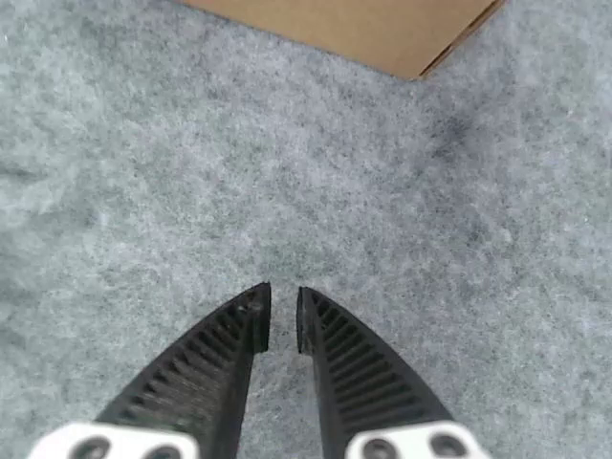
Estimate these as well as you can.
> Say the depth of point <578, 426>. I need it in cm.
22.6 cm
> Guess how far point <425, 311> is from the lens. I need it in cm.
21.5 cm
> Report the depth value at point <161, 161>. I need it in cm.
19.5 cm
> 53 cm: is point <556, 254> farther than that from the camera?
No
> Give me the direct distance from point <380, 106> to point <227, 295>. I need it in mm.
118 mm
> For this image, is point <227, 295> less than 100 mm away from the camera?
No
